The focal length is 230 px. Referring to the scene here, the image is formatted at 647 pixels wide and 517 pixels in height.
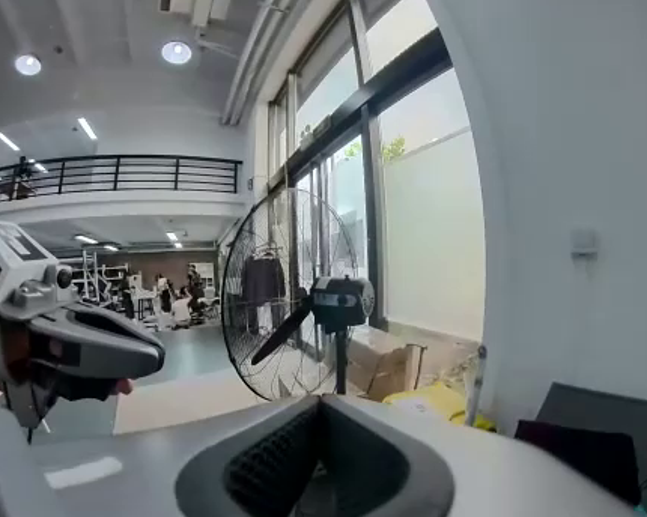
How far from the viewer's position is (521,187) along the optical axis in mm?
665

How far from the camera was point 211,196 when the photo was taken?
4.264 m

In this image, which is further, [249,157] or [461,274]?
[249,157]

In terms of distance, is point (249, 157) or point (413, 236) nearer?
point (413, 236)

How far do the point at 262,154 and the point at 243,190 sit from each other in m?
0.930

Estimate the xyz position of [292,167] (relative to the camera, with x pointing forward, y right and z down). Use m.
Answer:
(2.953, -0.404, -1.216)

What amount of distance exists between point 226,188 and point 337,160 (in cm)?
316.0

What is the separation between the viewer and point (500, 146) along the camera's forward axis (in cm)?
72.1

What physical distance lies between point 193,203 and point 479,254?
4.660 m

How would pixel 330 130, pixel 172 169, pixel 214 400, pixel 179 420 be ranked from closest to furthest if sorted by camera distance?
pixel 179 420 < pixel 214 400 < pixel 330 130 < pixel 172 169

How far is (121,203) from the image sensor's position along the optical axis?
11.325 feet

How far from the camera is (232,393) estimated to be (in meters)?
1.781

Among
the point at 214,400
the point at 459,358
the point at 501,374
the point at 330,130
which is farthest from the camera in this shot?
the point at 330,130

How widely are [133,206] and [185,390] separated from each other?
370.5 cm

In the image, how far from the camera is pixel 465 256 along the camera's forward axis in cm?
113.0

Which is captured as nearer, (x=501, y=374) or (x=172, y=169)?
(x=501, y=374)

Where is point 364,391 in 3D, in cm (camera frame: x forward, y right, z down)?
(106.8, 22.2, 69.4)

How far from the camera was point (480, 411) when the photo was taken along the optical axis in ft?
2.353

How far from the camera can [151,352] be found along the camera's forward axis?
0.450 ft

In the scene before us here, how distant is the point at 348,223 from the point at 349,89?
132.8cm

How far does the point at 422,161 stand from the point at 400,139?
288 mm

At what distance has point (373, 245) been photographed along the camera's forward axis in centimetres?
171.0

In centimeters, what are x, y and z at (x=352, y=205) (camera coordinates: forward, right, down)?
(200.2, 25.8, -47.4)
